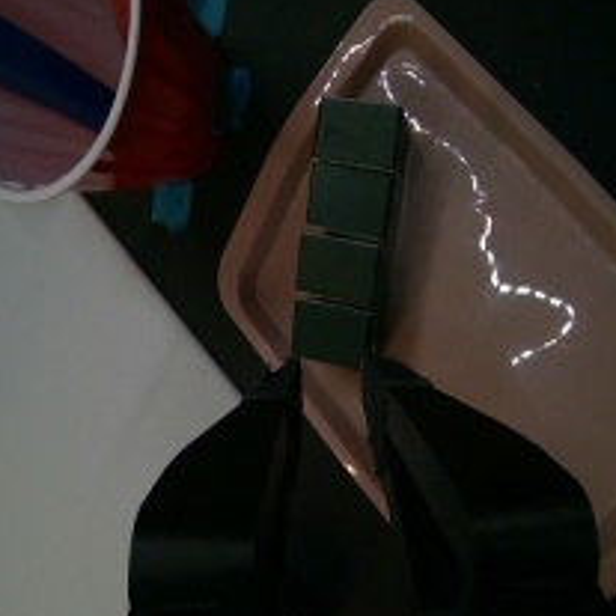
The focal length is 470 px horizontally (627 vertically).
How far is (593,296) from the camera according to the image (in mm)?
213

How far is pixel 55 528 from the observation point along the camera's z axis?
12.18 inches

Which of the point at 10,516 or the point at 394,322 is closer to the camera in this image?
the point at 394,322

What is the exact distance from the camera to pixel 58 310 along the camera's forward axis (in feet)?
0.986

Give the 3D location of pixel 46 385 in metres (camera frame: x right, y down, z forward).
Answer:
(-0.174, 0.038, 0.306)

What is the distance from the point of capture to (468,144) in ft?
0.742

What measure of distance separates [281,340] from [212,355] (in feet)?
0.147

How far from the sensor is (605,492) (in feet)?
0.705

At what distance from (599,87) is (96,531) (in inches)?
13.30

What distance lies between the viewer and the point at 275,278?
0.259 meters

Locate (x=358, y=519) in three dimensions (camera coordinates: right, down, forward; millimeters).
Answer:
(27, 86, 249)

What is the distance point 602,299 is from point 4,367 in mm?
361

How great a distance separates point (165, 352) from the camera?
27.8 centimetres

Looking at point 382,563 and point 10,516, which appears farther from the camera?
point 10,516

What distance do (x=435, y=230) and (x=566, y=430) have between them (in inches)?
3.72

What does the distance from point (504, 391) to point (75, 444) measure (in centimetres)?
26.1

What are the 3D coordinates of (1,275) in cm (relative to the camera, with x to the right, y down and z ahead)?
(-20.8, -1.7, 31.4)

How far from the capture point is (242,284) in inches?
10.03

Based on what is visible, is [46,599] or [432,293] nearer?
[432,293]

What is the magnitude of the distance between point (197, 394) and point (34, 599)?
0.176 meters

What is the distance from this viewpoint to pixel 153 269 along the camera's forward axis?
11.06 inches
